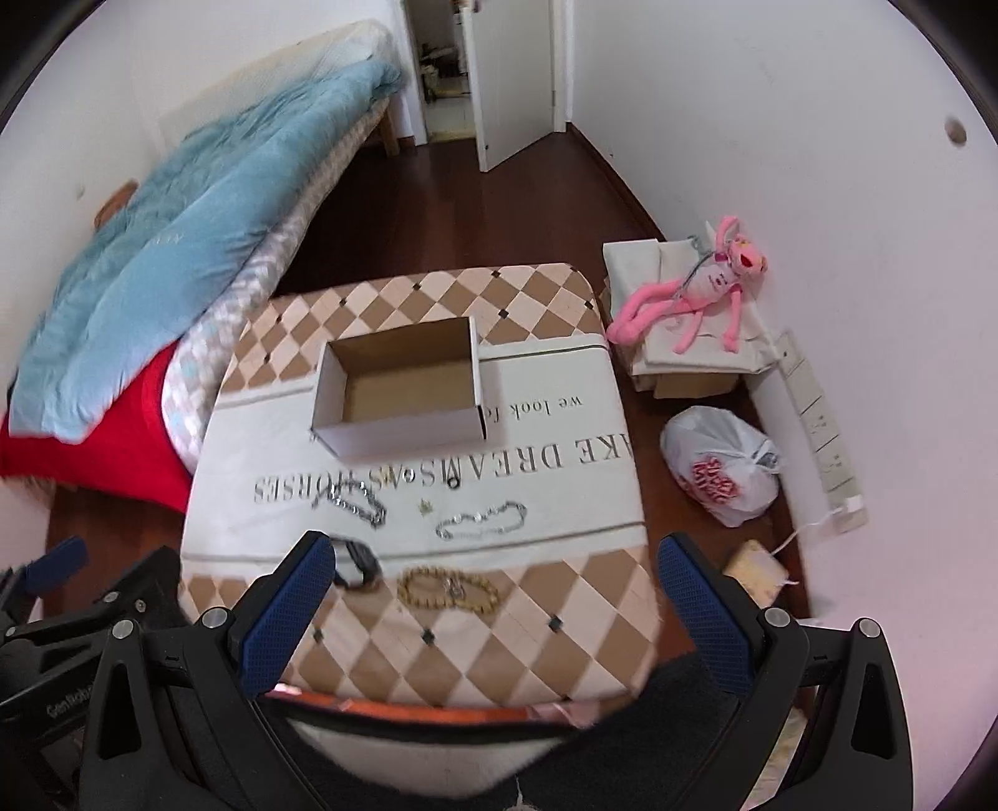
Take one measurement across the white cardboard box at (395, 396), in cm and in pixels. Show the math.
Real size ~ 14.4 cm
Endpoints: (386, 330), (404, 452)
Size in the image = sqrt((404 - 386)**2 + (452 - 330)**2) = 123 px
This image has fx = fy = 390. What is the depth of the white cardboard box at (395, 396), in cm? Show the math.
Distance = focal length * real size / size in the image = 390 * 14.4 / 123 = 45.7 cm
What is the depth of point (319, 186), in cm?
87.6
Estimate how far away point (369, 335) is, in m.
0.425
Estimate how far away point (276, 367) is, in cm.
50.1
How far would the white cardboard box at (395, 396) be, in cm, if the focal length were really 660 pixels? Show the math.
Distance = focal length * real size / size in the image = 660 * 14.4 / 123 = 77.3 cm
